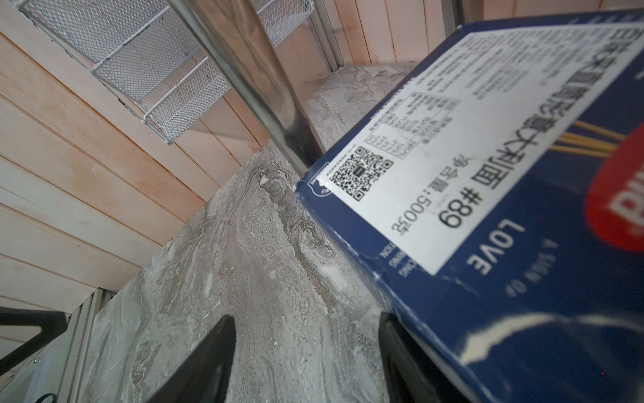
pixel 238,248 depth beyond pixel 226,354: 9.9 inches.
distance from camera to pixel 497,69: 3.9 inches.
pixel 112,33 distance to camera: 14.1 inches.
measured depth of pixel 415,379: 2.6 inches.
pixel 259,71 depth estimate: 4.5 inches.
